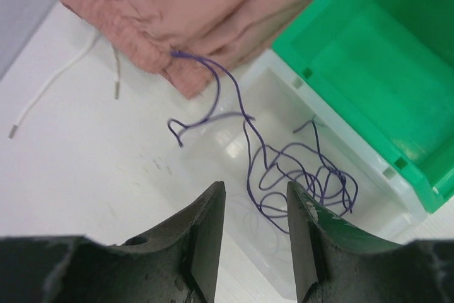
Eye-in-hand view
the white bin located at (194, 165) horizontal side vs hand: left
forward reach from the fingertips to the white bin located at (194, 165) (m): 0.055
